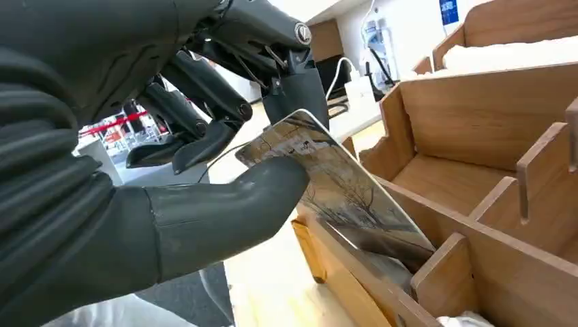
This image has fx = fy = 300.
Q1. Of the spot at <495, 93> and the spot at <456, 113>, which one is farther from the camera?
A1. spot at <456, 113>

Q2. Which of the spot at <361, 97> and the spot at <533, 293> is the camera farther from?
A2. spot at <361, 97>

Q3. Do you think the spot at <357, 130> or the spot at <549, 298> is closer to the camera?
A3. spot at <549, 298>

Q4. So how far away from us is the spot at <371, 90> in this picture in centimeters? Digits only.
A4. 49.7

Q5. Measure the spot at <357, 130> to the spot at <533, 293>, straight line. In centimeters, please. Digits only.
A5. 40.0

